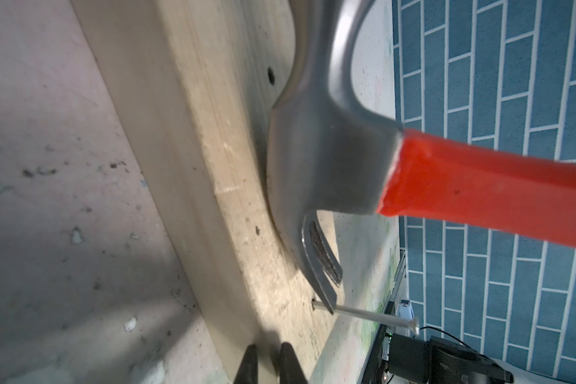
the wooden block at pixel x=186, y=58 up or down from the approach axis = up
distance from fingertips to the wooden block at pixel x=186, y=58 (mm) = 99
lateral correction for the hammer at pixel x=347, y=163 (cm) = 2.3 right
